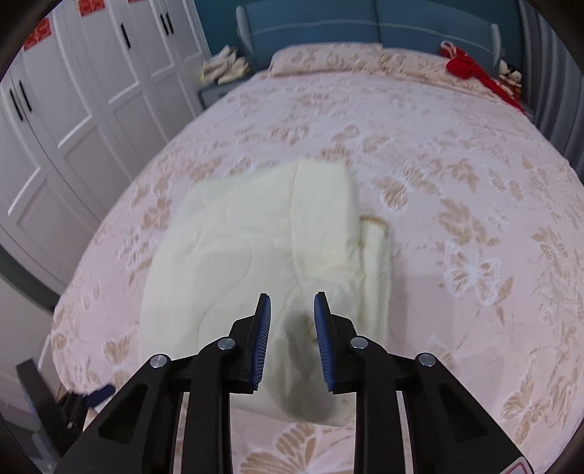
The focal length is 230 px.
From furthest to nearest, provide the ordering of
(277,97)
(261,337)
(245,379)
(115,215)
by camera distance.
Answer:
(277,97) → (115,215) → (261,337) → (245,379)

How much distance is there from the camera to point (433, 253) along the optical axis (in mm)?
285

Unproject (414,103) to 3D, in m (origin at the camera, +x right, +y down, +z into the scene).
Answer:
(0.435, -0.509, 0.611)

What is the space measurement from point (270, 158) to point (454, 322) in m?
0.478

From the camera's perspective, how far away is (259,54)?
1.193 metres

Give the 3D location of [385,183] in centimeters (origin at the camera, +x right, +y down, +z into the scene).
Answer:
(16.9, -11.3, 38.3)

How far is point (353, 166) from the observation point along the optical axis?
427mm

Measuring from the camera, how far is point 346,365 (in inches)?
2.70

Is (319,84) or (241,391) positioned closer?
(241,391)

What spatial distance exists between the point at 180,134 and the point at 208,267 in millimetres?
773

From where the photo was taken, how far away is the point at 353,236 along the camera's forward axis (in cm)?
18.8

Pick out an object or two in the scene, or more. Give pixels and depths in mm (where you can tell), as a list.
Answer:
- blue headboard (365, 26)
- bed (456, 182): 360 mm

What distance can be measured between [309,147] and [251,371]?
1.668 ft

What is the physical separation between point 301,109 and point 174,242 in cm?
62.3

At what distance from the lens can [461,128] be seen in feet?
1.616

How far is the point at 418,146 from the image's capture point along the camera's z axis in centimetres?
44.4

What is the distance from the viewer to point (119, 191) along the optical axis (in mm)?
986

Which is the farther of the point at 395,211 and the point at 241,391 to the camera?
the point at 395,211
